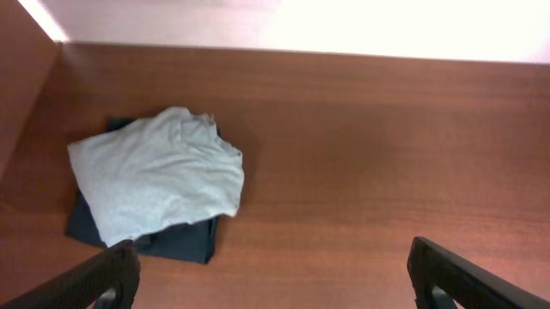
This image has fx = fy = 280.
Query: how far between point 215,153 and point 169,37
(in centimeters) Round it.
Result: 37
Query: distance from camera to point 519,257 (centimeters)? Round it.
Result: 51
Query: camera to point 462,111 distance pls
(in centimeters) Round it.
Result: 64
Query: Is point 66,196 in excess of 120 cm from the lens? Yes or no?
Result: No
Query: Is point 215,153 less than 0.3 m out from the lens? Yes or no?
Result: No
